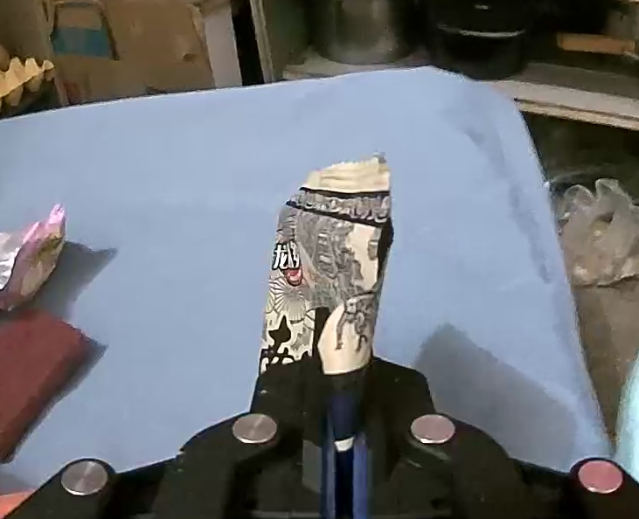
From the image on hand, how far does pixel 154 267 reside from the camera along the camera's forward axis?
1.042 feet

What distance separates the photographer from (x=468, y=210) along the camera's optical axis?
32.4 cm

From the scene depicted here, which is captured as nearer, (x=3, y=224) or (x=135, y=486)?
(x=135, y=486)

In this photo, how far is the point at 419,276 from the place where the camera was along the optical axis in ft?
0.948

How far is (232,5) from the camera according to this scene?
73.0cm

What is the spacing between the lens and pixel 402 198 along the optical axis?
340 millimetres

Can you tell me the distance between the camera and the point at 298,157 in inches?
15.21

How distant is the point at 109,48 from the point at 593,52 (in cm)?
76.0

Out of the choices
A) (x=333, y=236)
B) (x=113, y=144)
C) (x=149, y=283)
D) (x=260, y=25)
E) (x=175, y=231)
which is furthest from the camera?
(x=260, y=25)

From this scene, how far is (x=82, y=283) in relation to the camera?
313 millimetres

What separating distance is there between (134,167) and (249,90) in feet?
0.445

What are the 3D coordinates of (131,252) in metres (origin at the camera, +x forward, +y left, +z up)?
(0.330, 0.120, 0.002)

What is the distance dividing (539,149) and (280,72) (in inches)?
19.57

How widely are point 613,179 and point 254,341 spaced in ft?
2.728

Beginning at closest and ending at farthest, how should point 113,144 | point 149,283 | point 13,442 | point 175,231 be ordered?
1. point 13,442
2. point 149,283
3. point 175,231
4. point 113,144

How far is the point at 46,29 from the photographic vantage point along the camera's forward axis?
0.768m

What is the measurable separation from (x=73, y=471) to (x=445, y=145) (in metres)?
0.351

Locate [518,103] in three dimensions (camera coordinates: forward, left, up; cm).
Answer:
(72.4, -29.0, 22.1)

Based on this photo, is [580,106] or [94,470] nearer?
[94,470]

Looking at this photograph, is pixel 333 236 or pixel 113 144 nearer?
pixel 333 236

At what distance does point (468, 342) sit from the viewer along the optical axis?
25.2 centimetres

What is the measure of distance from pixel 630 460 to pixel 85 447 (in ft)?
0.769

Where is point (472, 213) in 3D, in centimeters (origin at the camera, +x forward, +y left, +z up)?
(32.1, -9.3, 2.7)
